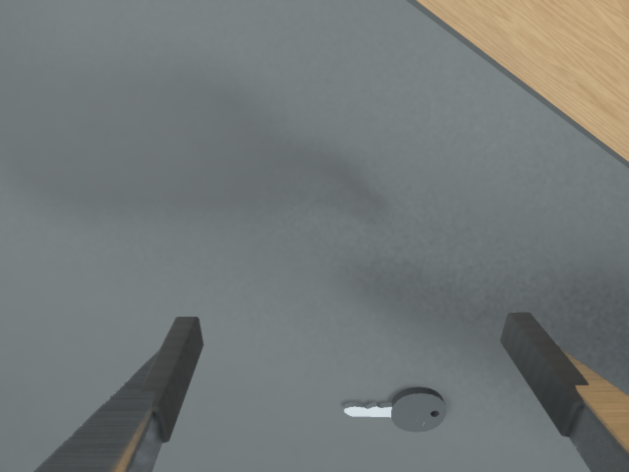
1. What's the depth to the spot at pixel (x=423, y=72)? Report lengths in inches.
~4.7 in
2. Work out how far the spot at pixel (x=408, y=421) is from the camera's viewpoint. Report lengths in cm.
~17.8 cm
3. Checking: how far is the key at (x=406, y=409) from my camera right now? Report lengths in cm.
~17.5 cm
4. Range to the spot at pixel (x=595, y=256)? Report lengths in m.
~0.143 m
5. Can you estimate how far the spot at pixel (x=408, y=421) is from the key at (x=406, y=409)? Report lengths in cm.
~0.8 cm
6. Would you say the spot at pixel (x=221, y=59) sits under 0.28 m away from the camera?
Yes
